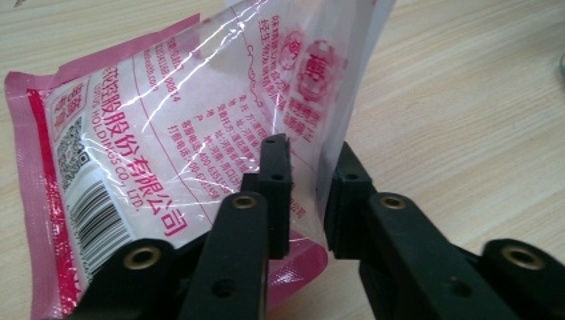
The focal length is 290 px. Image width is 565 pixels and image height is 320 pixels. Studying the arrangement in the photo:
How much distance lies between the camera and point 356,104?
0.164 meters

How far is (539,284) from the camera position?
5.2cm

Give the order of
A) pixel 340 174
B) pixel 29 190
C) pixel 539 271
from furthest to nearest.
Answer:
pixel 29 190, pixel 340 174, pixel 539 271

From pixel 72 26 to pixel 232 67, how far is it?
0.138m

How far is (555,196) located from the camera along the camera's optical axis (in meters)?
0.138

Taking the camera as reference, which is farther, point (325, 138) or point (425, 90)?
point (425, 90)

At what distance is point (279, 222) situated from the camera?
0.080m

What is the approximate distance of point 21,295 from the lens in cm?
11.4

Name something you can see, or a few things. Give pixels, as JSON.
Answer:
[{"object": "bag", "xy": [165, 120]}]

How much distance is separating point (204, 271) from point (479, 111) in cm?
17.4

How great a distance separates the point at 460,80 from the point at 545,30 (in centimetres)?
8.9

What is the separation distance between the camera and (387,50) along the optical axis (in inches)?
7.38

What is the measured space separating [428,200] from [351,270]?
2.00 inches

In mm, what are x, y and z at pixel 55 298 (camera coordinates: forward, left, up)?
(113, 90, -54)

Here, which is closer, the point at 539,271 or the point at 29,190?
the point at 539,271

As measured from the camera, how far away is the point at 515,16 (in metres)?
0.207

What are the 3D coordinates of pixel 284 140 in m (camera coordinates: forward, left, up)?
(0.102, -0.001, 0.007)

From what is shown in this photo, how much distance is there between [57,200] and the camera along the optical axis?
126 millimetres
